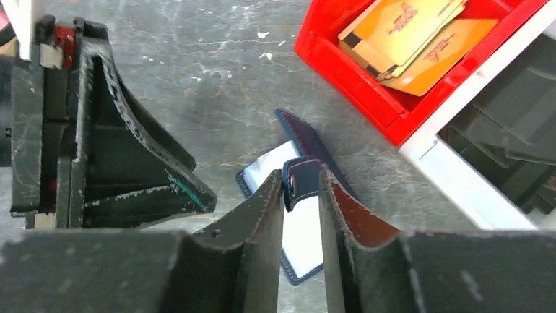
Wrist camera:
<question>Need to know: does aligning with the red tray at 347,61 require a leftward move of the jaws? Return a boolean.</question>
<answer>False</answer>
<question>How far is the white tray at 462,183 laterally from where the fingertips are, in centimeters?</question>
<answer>Right by 10.9 cm.</answer>
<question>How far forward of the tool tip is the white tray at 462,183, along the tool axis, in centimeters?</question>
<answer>About 2.9 cm.</answer>
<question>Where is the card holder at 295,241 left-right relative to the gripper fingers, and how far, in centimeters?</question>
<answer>Left by 0.6 cm.</answer>
